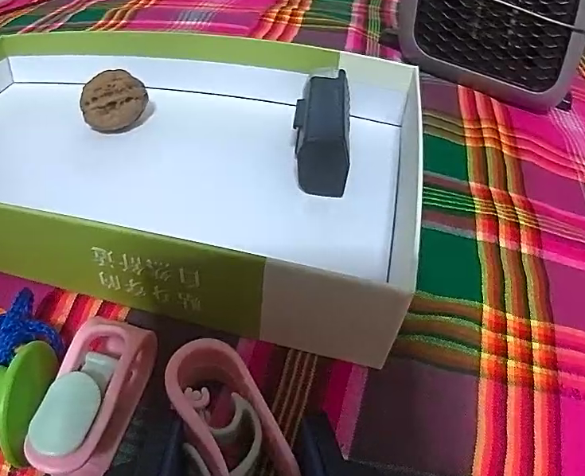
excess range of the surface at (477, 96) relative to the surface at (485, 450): 6.3 inches
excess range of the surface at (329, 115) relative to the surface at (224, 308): 2.2 inches
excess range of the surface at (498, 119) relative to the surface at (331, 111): 2.8 inches
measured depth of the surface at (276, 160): 8.3 inches
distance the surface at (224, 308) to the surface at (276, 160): 3.7 inches
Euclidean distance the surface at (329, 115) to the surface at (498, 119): 5.1 inches
